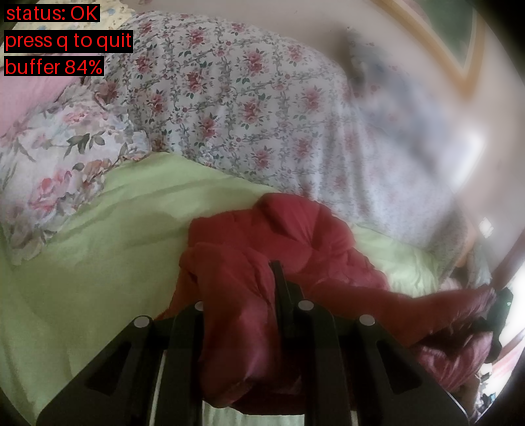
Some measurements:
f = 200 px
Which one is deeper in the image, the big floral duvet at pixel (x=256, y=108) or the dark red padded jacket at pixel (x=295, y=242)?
The big floral duvet.
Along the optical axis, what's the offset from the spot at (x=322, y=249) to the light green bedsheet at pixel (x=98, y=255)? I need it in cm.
-13.5 centimeters.
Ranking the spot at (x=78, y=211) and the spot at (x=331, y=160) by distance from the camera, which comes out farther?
The spot at (x=331, y=160).
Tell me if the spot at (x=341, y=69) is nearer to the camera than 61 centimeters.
Yes.
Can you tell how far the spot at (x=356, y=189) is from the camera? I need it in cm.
51.5 centimeters.
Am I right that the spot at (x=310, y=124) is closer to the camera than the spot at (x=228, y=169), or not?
Yes.
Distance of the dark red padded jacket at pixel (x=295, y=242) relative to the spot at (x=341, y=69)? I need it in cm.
43.0 centimeters.
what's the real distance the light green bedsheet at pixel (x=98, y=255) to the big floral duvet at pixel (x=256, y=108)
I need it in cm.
40.9 centimeters.
